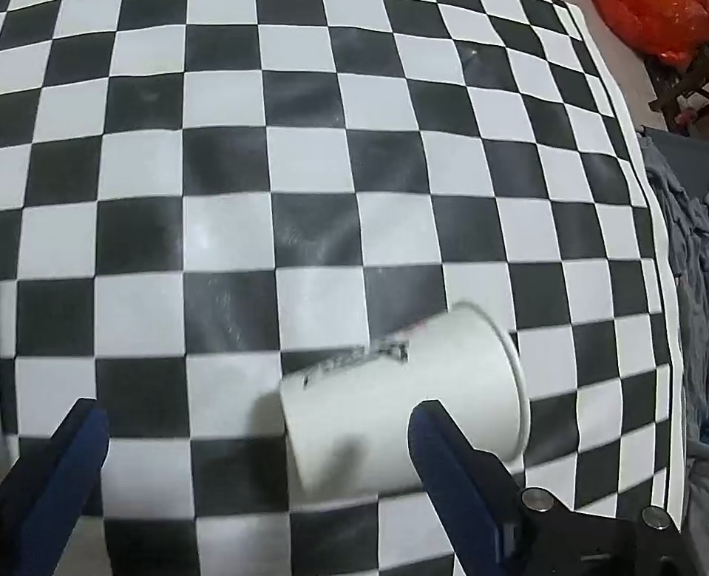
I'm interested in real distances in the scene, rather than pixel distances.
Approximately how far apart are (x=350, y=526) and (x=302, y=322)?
0.106 meters

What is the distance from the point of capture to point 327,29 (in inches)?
10.24

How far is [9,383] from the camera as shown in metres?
0.173

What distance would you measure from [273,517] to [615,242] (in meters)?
0.282

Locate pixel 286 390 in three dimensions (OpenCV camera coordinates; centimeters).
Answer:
(-2.5, 3.9, 17.1)

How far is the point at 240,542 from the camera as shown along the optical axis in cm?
19.1

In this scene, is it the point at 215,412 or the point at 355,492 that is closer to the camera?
the point at 355,492

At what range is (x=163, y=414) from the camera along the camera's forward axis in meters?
0.193

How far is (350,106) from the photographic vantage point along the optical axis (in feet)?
0.824

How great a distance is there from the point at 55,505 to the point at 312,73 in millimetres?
251

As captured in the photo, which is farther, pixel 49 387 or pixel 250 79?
pixel 250 79

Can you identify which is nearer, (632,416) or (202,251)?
(202,251)

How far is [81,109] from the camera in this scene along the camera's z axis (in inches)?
8.19

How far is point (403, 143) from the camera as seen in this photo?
0.255 m

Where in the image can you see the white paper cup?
(402, 404)

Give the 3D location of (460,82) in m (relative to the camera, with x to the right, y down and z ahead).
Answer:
(0.076, -0.134, 0.279)

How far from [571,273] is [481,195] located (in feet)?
0.258

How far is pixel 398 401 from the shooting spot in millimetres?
161
